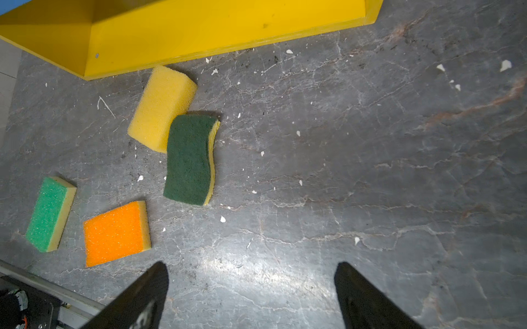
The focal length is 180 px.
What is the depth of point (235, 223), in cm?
24.0
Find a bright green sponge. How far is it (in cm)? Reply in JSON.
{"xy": [50, 213], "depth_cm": 33.6}
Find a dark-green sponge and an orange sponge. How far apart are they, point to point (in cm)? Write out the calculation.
Dark-green sponge: at (189, 159), depth: about 24.4 cm
Orange sponge: at (114, 232), depth: about 27.7 cm
Gap across the image: about 15.9 cm
Depth gap = 27.7 - 24.4 = 3.3 cm
Distance = sqrt(gap across the image^2 + depth gap^2) = sqrt(15.9^2 + 3.3^2) = 16.2 cm
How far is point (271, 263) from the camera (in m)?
0.220
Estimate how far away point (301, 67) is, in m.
0.236
